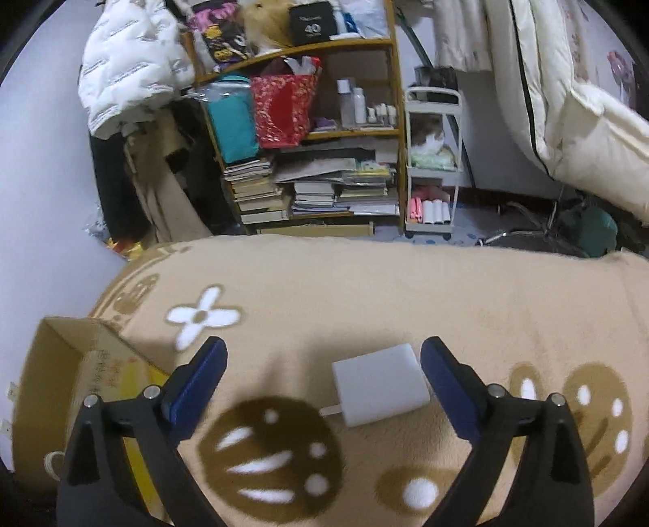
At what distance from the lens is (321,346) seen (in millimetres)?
219

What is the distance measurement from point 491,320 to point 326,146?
2.655 feet

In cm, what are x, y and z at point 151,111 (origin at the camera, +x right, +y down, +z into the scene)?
(-61.6, -55.8, 59.4)

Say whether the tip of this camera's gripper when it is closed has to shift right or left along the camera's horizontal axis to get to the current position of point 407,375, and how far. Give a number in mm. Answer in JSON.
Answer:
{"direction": "right", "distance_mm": 58}

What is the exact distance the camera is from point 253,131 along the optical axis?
0.73 metres

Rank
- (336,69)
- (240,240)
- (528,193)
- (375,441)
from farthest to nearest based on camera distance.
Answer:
(528,193) > (336,69) > (240,240) > (375,441)

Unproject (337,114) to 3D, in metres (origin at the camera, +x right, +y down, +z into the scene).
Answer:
(0.049, -0.600, 0.841)

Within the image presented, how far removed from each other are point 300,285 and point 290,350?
8.1cm

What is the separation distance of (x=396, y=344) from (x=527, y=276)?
196 mm

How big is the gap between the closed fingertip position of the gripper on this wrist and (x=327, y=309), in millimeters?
119

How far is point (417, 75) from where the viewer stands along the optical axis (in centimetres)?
65.8

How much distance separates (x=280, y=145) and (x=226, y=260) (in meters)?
0.56

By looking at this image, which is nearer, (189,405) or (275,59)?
(189,405)

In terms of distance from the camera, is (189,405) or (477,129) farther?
(477,129)

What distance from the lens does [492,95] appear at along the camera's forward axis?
68.9cm

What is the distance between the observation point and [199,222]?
93.3cm

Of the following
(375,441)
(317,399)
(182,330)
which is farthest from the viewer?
(182,330)

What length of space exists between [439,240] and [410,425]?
0.89 meters

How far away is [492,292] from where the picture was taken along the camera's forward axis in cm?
22.8

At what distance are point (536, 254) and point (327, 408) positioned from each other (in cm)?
33.5

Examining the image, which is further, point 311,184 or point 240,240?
point 311,184

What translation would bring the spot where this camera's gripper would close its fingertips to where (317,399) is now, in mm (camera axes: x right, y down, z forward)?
(-7, 70, 53)

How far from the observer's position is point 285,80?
1.886 feet

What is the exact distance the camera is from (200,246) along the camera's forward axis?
1.264ft

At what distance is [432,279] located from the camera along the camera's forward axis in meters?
0.26

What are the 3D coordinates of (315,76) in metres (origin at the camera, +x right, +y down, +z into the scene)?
(-0.028, -0.590, 0.602)

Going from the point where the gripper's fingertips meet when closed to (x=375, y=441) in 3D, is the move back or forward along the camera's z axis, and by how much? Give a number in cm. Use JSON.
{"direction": "forward", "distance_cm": 2.3}
